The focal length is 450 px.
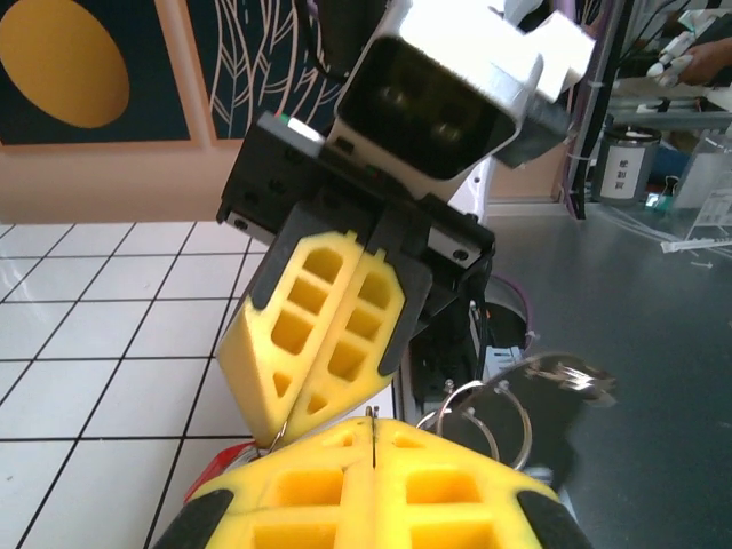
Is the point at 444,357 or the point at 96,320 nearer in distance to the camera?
the point at 444,357

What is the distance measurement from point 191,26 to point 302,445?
0.697 metres

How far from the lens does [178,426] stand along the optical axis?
16.99 inches

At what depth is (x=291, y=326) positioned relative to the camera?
13.3cm

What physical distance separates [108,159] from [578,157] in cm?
75.0

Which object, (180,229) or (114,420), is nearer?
(114,420)

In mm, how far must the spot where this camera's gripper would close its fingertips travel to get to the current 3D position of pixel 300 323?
48

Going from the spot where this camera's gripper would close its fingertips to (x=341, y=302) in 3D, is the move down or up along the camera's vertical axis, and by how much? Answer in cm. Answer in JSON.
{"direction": "up", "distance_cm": 2.6}

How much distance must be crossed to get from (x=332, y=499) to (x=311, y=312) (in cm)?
7.1

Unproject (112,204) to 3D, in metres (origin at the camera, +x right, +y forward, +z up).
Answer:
(-0.437, 0.781, 0.127)

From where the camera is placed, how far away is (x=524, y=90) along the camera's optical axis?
107 mm

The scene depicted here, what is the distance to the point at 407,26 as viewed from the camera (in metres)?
0.100

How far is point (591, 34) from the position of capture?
61.6 cm

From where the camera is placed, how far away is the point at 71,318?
55.4 centimetres

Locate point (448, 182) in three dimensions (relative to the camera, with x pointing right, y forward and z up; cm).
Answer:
(3.0, 16.1, 3.4)

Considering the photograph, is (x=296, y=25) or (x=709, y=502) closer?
(x=709, y=502)

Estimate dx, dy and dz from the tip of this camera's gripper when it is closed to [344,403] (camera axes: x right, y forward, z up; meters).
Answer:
(-0.007, 0.037, -0.002)

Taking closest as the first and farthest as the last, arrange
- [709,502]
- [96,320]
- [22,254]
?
[709,502]
[96,320]
[22,254]

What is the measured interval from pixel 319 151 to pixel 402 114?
0.125ft

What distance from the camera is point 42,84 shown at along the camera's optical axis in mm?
667

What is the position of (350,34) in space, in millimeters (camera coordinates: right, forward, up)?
(-6, 189, 102)

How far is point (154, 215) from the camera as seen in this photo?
0.791m

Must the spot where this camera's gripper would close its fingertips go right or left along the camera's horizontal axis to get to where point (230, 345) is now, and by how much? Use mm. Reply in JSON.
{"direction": "left", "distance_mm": 40}

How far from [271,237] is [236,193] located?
2.4cm

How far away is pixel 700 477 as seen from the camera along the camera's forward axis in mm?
382

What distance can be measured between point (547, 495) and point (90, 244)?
76.8 cm

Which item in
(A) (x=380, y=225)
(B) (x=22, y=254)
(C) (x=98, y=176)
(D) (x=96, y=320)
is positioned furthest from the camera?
(C) (x=98, y=176)
